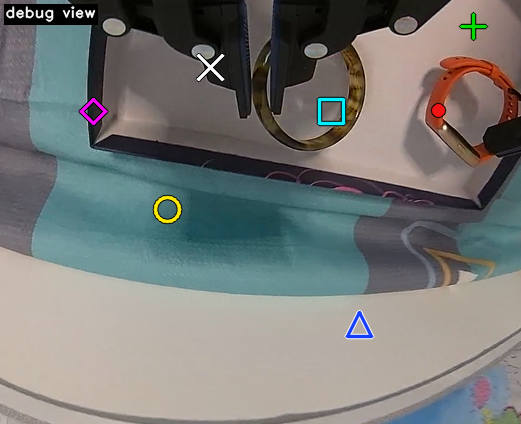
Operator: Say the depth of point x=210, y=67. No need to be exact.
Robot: The depth is 8 centimeters.
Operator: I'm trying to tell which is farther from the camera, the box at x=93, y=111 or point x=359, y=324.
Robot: Point x=359, y=324, by depth.
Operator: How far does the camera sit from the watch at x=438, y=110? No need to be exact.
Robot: The camera is 13 centimeters from the watch at x=438, y=110.
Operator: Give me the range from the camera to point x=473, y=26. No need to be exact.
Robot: That's 12 centimeters.
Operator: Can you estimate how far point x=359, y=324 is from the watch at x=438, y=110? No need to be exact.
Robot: approx 17 centimeters
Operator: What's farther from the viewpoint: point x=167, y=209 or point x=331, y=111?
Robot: Point x=167, y=209 lies farther out.
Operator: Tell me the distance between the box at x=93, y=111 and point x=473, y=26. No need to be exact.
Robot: Around 23 centimeters.
